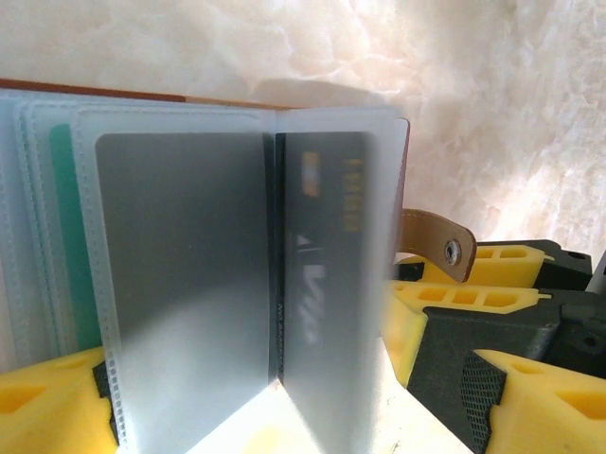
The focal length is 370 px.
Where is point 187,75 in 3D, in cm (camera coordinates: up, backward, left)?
(4.4, -10.5, 3.1)

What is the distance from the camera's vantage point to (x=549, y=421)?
64 mm

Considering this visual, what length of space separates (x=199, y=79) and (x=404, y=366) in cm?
11.9

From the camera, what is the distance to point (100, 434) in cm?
8.0

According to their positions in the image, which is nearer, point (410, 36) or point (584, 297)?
point (584, 297)

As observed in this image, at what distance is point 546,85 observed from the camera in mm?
258

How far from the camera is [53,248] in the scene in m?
0.08

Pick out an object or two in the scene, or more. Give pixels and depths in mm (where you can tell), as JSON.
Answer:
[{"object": "strap", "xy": [437, 241], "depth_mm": 152}, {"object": "dark grey credit card", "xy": [327, 275]}, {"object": "green card", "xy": [64, 236], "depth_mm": 84}]

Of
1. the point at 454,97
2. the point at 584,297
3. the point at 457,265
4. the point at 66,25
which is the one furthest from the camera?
the point at 454,97

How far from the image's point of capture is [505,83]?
0.22 m

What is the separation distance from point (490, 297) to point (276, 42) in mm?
113

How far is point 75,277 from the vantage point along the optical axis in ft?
0.29

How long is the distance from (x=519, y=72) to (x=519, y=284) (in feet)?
0.49

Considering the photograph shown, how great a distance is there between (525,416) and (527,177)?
24.7cm

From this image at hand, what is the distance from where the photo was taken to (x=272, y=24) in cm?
11.8

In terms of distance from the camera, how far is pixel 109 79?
93mm

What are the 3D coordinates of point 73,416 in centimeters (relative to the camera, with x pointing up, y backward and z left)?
(-3.6, -7.0, 4.3)

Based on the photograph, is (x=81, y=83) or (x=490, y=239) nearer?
(x=81, y=83)
